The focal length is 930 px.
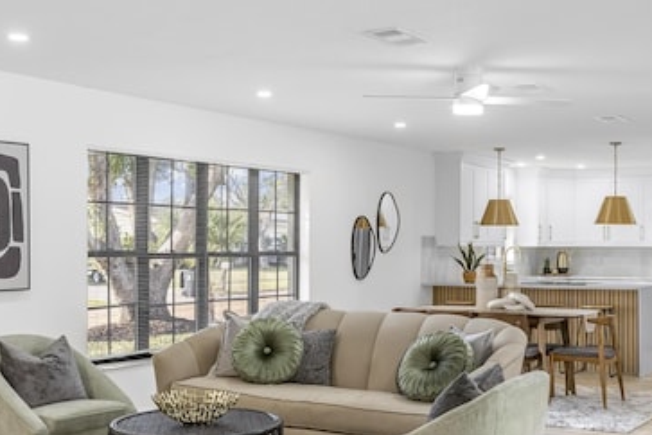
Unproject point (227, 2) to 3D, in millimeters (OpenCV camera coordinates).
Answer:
(-455, -996, 4412)

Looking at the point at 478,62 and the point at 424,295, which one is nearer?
the point at 478,62

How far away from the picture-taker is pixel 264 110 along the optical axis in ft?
25.2

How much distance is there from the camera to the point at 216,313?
7994 millimetres

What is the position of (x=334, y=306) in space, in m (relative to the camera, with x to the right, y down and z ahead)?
(0.09, 0.87, 9.12)

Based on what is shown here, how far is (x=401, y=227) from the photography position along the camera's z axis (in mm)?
10267

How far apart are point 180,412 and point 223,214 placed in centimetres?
388

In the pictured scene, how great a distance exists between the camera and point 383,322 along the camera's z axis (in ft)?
19.3

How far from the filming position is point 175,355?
6.01 meters

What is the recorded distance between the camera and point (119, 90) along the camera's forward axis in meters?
6.81

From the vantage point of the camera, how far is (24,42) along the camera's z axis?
17.3 feet

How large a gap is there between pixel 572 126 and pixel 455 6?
4.40 metres

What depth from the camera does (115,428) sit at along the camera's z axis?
14.4 feet

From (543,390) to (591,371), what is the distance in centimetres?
622

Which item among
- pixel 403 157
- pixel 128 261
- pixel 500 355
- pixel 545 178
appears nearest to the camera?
pixel 500 355

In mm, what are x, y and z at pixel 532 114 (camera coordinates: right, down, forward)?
(1708, -854, 7631)

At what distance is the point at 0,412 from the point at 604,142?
6.90m

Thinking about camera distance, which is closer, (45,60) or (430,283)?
(45,60)

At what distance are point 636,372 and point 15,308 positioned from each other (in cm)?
607

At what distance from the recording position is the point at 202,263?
785 cm

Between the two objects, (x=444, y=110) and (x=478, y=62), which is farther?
(x=444, y=110)

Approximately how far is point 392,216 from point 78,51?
16.9 feet

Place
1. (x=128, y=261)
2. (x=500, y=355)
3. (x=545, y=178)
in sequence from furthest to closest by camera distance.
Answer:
(x=545, y=178) → (x=128, y=261) → (x=500, y=355)
